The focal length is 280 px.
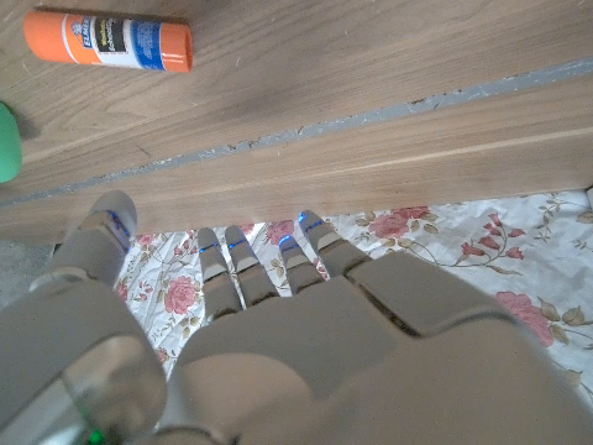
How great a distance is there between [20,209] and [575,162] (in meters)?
0.898

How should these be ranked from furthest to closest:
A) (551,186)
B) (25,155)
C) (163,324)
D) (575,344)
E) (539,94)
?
(163,324)
(551,186)
(575,344)
(25,155)
(539,94)

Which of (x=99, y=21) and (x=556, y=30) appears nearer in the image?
(x=99, y=21)

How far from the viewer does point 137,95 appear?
0.243 metres

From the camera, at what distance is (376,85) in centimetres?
25.1

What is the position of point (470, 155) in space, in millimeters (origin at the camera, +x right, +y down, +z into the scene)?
(201, -73, 361)

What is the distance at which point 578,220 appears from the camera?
0.455m

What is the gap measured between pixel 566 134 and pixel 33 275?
1.205m

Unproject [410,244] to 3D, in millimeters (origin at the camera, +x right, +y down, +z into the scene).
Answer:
(182, 33, 482)

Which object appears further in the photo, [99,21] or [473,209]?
[473,209]

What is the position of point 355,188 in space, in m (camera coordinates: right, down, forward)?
(0.085, -0.047, 0.440)

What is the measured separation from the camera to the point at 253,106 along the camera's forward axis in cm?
26.5

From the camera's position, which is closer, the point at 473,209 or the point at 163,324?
the point at 473,209

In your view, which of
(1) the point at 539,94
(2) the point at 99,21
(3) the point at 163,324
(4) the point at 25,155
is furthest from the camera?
(3) the point at 163,324

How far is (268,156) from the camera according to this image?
34.7 centimetres

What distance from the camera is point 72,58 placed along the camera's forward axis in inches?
6.74

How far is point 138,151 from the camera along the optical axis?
32.5cm

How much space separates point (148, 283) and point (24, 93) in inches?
19.34

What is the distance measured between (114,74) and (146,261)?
1.759ft

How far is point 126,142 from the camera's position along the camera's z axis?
12.06 inches

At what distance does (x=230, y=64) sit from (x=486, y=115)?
24.5 centimetres

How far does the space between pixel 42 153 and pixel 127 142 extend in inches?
5.13

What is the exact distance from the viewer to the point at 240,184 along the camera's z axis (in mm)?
417
